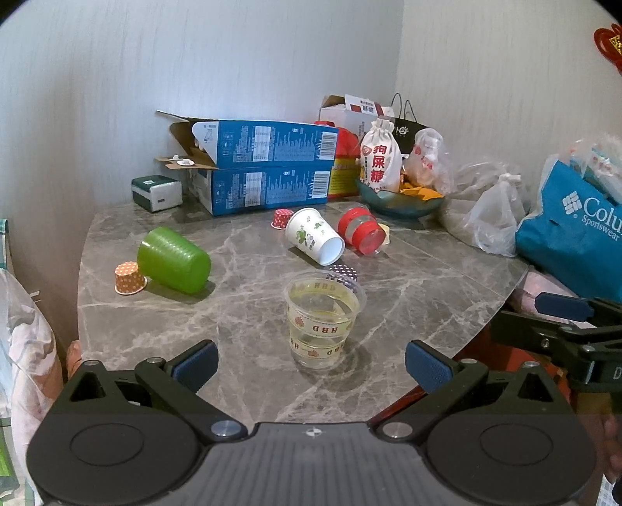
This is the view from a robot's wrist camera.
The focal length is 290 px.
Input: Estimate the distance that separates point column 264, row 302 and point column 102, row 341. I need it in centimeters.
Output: 20.2 cm
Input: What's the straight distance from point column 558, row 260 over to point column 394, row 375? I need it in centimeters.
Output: 54.3 cm
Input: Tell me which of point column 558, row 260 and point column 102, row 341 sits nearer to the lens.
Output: point column 102, row 341
